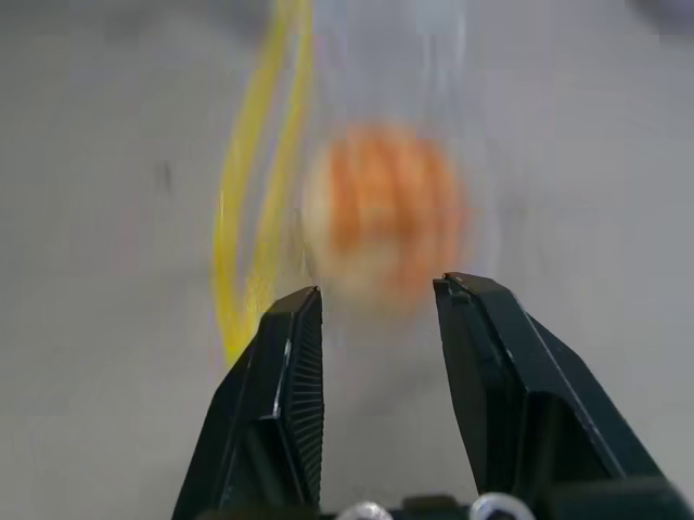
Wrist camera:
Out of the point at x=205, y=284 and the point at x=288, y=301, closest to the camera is the point at x=288, y=301.
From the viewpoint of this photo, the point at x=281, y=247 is 8.9 inches away.
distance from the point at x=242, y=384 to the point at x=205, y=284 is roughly 5.9 inches
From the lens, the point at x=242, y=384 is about 2.6 inches away.
